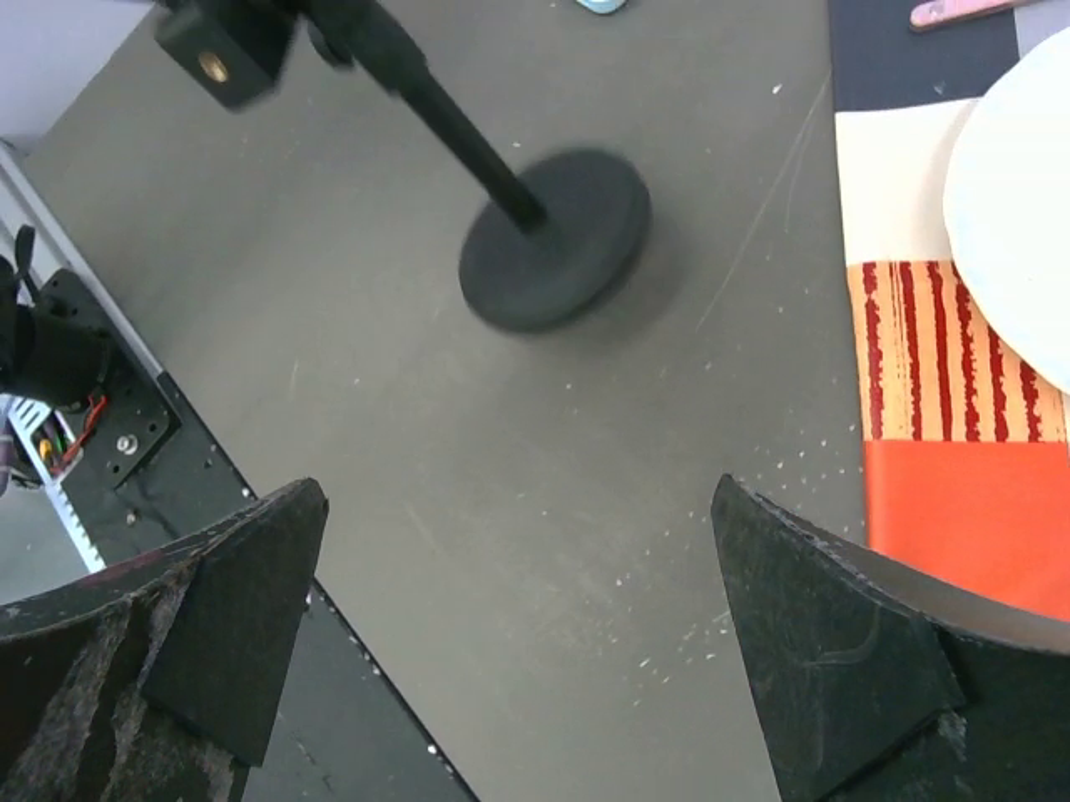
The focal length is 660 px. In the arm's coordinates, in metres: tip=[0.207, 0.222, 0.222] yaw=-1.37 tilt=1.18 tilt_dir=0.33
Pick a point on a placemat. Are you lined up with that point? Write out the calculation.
Placemat: at (963, 426)
Going straight down, the gripper lands at: (645, 553)
Gap right in the picture ≈ 0.153 m
Gap up in the picture ≈ 0.055 m
Picture right, in the arm's axes = (cos(yaw), sin(yaw)) = (cos(-1.37), sin(-1.37)) = (0.199, -0.980)
Picture up, in the arm's axes = (-sin(yaw), cos(yaw)) = (0.980, 0.199)
Move = gap right * picture right + gap up * picture up = 0.153 * (0.199, -0.980) + 0.055 * (0.980, 0.199) = (0.084, -0.139) m
Goal = tip + move = (0.207, 0.222) + (0.084, -0.139) = (0.291, 0.083) m
Length of the move = sqrt(0.084^2 + (-0.139)^2) = 0.162 m
Lined up (within 0.02 m)? 0.162 >= 0.02, so no
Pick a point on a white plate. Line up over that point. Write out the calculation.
White plate: at (1008, 171)
Going straight down, the gripper lands at: (645, 553)
Gap right in the picture ≈ 0.181 m
Gap up in the picture ≈ 0.165 m
Picture right, in the arm's axes = (cos(yaw), sin(yaw)) = (cos(-1.37), sin(-1.37)) = (0.199, -0.980)
Picture up, in the arm's axes = (-sin(yaw), cos(yaw)) = (0.980, 0.199)
Move = gap right * picture right + gap up * picture up = 0.181 * (0.199, -0.980) + 0.165 * (0.980, 0.199) = (0.198, -0.145) m
Goal = tip + move = (0.207, 0.222) + (0.198, -0.145) = (0.405, 0.077) m
Length of the move = sqrt(0.198^2 + (-0.145)^2) = 0.245 m
Lined up before moving (within 0.02 m)? 0.245 >= 0.02, so no
